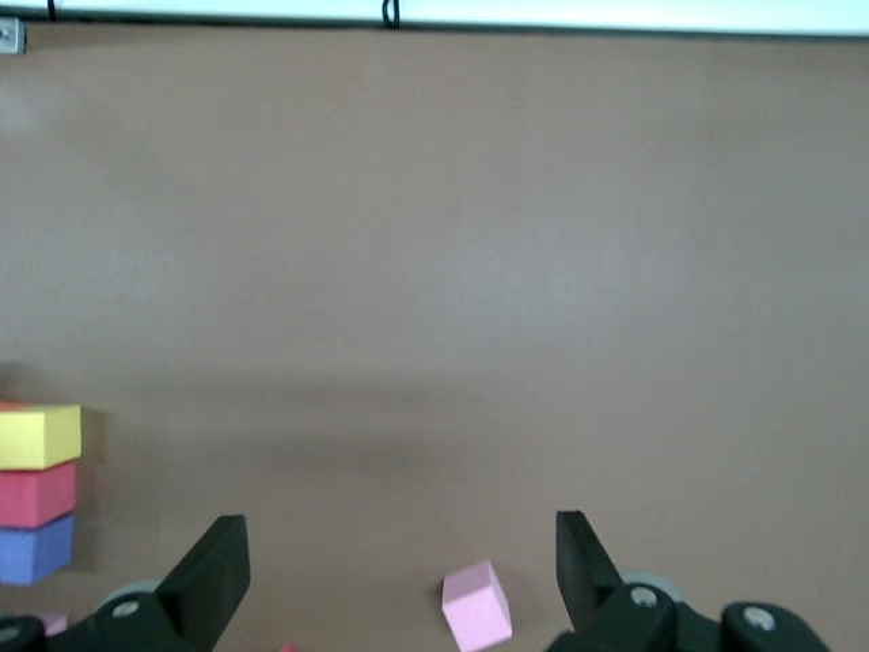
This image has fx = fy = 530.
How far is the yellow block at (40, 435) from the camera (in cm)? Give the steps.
Physical span ~ 7.1 cm
Opposite edges: (40, 406), (40, 469)
Span in the image = 469 - 406 = 63 px
Distance from the camera = focal length * physical span / span in the image = 530 * 7.1 / 63 = 59.7 cm
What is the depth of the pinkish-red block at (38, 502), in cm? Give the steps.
Physical span ~ 6.2 cm
Opposite edges: (38, 472), (38, 526)
Span in the image = 526 - 472 = 54 px
Distance from the camera = focal length * physical span / span in the image = 530 * 6.2 / 54 = 60.9 cm
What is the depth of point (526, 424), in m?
0.631
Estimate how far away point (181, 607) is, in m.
0.112
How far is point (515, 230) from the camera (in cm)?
62.8
